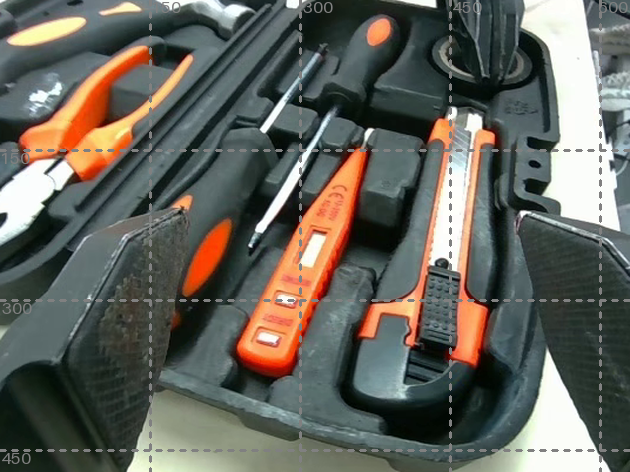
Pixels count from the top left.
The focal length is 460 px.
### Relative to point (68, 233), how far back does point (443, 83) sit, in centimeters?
6.6

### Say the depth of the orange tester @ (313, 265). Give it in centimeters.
15.6

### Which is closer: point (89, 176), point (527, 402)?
point (527, 402)

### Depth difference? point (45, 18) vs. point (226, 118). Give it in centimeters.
4.9

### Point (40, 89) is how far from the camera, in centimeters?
21.2

